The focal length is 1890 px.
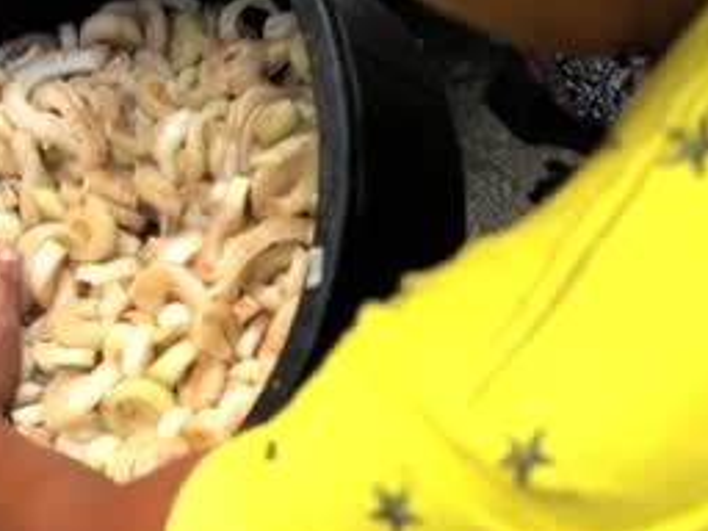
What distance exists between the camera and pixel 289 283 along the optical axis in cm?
137

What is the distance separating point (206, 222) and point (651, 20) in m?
0.64

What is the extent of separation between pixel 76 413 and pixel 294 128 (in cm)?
27

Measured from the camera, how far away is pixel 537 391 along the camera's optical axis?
2.42ft

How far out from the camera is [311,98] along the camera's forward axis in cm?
142

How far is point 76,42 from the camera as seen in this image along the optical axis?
1497 millimetres

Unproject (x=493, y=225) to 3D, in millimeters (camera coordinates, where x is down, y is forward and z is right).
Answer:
(-35, 1672, 122)

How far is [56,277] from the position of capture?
1401 mm

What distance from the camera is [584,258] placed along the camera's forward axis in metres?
0.75

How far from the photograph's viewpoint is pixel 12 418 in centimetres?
133

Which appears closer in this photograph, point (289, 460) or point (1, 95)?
point (289, 460)

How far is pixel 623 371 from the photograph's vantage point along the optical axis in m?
0.73

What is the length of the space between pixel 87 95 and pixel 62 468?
1.51 feet

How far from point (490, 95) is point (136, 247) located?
0.45 meters

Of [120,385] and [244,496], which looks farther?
[120,385]

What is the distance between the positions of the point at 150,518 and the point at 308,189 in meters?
0.51

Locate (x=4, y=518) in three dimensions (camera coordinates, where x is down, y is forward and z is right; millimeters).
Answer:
(144, 1061, -198)

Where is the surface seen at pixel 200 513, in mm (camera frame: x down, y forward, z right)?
(112, 851, -69)

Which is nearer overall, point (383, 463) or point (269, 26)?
point (383, 463)

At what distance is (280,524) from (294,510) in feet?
0.03

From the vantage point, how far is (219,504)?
33.1 inches
